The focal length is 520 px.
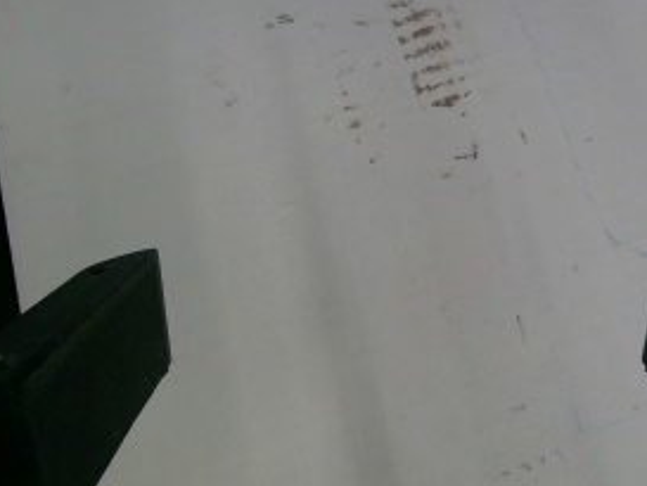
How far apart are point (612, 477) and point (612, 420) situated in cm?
2.7

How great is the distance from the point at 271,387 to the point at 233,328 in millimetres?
34

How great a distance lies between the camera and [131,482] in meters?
0.244

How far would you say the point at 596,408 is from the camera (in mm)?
253

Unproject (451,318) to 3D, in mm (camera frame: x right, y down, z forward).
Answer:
(66, 39, 261)

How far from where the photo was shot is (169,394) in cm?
25.2

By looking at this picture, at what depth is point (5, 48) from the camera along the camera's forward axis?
28.7 centimetres

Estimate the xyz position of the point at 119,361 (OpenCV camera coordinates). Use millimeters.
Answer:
(-31, 18, 80)

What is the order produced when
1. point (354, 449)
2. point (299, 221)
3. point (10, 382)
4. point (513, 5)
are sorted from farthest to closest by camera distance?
point (513, 5), point (299, 221), point (354, 449), point (10, 382)

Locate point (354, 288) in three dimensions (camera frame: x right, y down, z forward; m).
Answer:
(0.016, 0.023, 0.264)

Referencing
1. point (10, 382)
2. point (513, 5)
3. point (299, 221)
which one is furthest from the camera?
point (513, 5)

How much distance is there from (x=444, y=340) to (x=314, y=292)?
2.78 inches

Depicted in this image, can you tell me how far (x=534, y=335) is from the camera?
26.0 cm

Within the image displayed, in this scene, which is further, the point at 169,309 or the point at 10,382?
the point at 169,309

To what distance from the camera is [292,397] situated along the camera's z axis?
253 millimetres

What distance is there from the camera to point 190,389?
0.829 feet

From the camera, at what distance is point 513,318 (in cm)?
26.2

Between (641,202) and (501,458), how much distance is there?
16.0 cm

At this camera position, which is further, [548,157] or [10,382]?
[548,157]

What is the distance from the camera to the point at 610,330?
261 mm

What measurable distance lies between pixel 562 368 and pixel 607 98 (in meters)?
0.159

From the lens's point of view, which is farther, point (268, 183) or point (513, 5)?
point (513, 5)
